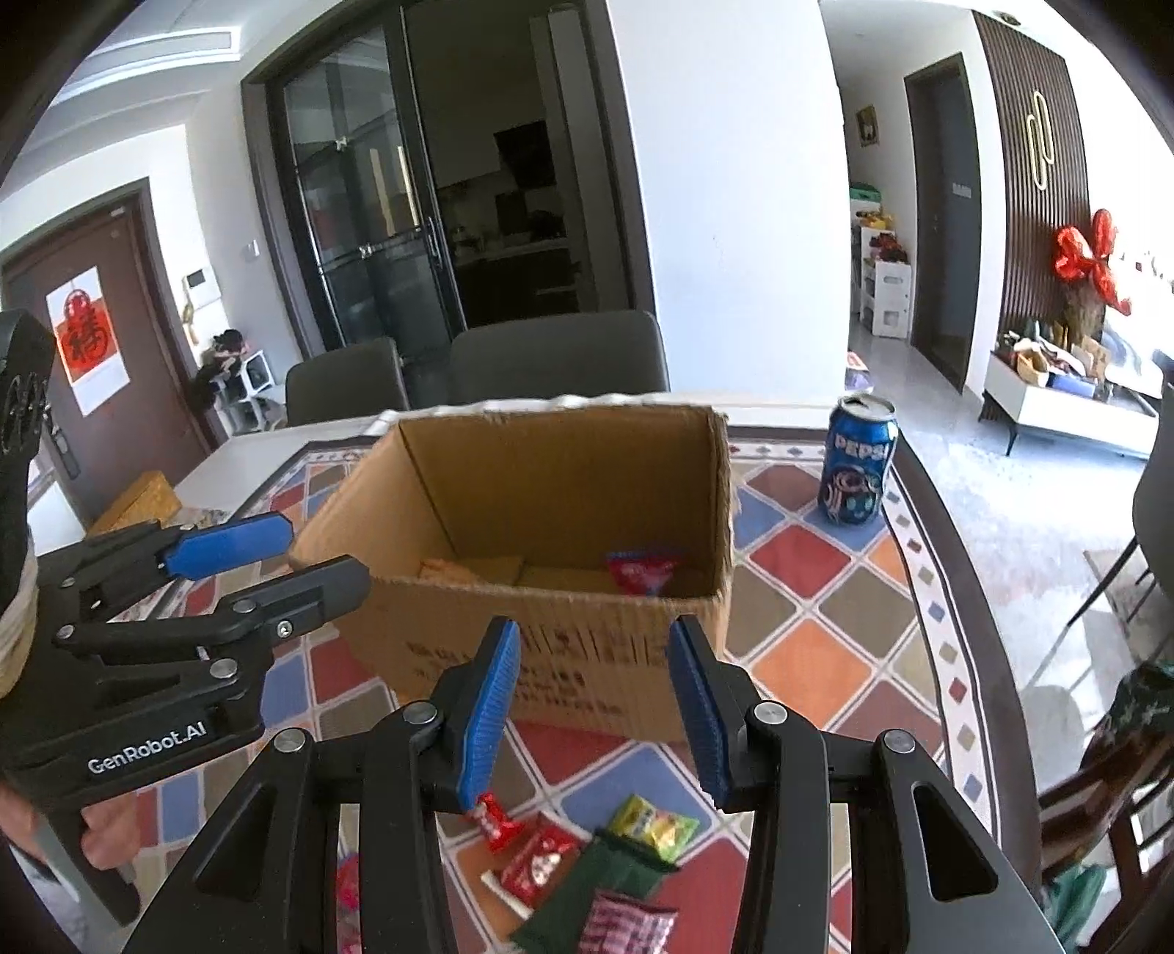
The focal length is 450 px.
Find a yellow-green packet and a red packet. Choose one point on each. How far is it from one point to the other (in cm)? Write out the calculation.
Yellow-green packet: pixel (654, 826), depth ≈ 19.6 cm
Red packet: pixel (643, 573), depth ≈ 30.4 cm
Offset in the image plane ≈ 12.5 cm
Depth offset = 30.4 - 19.6 = 10.8 cm
Distance = √(offset in the image plane² + depth offset²) = √(12.5² + 10.8²) = 16.5 cm
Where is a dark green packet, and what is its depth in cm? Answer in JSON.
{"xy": [595, 892], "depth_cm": 16.6}
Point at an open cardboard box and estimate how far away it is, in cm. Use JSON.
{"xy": [580, 661], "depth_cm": 19.0}
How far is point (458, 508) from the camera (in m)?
0.355
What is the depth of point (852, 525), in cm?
36.5
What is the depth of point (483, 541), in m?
0.375
